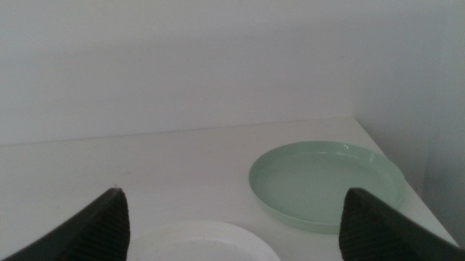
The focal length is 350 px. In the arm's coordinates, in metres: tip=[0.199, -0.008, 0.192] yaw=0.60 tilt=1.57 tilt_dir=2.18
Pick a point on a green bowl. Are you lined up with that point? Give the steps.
Green bowl: pixel (325, 181)
Where the gripper would land if it went straight down: below the image
Offset right in the image ≈ 0.117 m
Offset up in the image ≈ 0.313 m
Image right, in the arm's axes = (cos(yaw), sin(yaw)) = (cos(0.60), sin(0.60)) = (0.825, 0.565)
Image up, in the arm's axes = (-sin(yaw), cos(yaw)) = (-0.565, 0.825)
Move = offset right × image right + offset up × image up = 0.117 × (0.825, 0.565) + 0.313 × (-0.565, 0.825) = (-0.080, 0.324) m
Target = tip + move = (0.199, -0.008) + (-0.080, 0.324) = (0.119, 0.316) m
Length of the move = √((-0.080)² + 0.324²) = 0.334 m
Lined up (within 0.02 m)? 0.334 ≥ 0.02, so no
